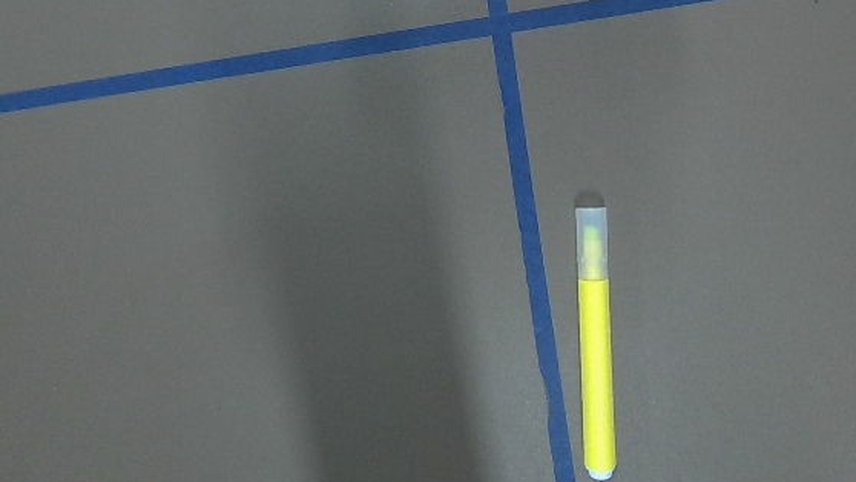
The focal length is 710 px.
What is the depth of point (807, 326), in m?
0.358
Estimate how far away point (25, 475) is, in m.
0.385
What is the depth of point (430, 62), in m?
0.371
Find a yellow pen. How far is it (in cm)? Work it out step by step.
Location: (594, 338)
Opposite edges: (591, 205), (600, 481)
Apparent size = sqrt((600 - 591)^2 + (481 - 205)^2) = 276 px
True size ≈ 14.0 cm
Distance from the camera = focal length * true size / apparent size = 710 * 14.0 / 276 = 36.0 cm
